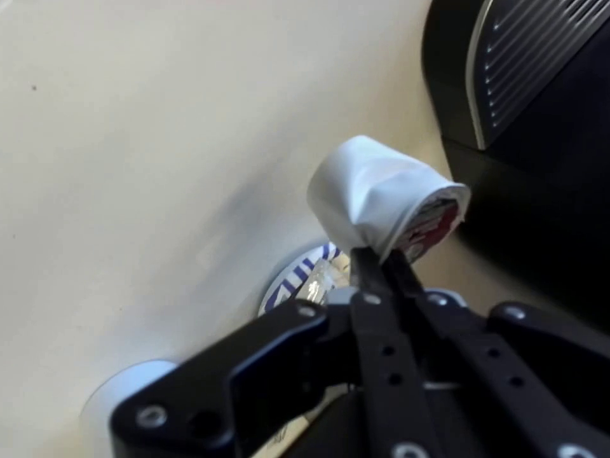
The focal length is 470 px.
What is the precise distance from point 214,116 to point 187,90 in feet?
0.069

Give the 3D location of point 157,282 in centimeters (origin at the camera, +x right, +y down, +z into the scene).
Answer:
(-8.9, 3.2, 27.8)

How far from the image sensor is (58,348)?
10.15 inches

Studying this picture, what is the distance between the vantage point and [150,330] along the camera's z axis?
11.60 inches

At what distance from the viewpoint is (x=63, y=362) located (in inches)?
10.43

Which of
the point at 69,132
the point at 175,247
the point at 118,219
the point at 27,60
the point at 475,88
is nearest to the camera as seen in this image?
the point at 27,60

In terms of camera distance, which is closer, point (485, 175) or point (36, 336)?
point (36, 336)

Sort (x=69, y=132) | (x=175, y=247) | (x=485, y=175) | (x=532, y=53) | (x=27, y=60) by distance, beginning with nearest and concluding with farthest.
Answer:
(x=27, y=60), (x=69, y=132), (x=175, y=247), (x=532, y=53), (x=485, y=175)

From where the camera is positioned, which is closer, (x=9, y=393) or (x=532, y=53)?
(x=9, y=393)

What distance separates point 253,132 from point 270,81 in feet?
0.099

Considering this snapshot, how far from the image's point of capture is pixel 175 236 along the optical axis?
26.9 centimetres

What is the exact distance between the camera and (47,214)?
217 millimetres

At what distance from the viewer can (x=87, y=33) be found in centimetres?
19.0

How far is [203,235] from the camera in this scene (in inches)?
11.13

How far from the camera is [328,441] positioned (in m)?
0.082

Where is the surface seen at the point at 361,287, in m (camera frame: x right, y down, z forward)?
(0.017, 0.018, 0.140)

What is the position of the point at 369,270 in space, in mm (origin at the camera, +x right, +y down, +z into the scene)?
(20, 13, 148)

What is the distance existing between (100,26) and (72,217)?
9.0 centimetres

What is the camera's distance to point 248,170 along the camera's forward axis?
0.279 meters

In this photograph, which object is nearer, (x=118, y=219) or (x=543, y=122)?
(x=118, y=219)

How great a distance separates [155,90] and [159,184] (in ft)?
0.164

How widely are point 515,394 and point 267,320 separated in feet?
0.186
